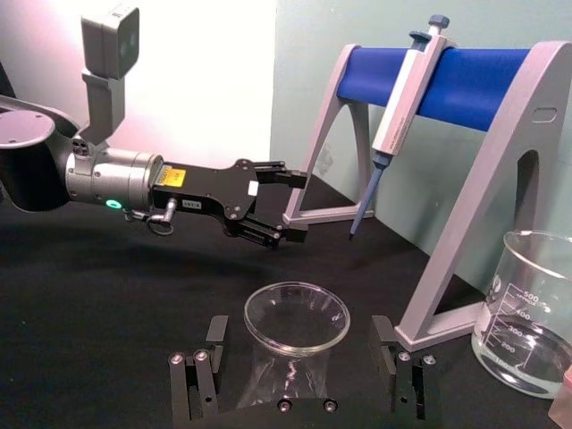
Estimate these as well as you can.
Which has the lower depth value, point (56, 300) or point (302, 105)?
point (56, 300)

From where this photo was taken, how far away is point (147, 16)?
85.2 cm

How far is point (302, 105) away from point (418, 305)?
63.0 cm

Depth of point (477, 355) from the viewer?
32.6 cm

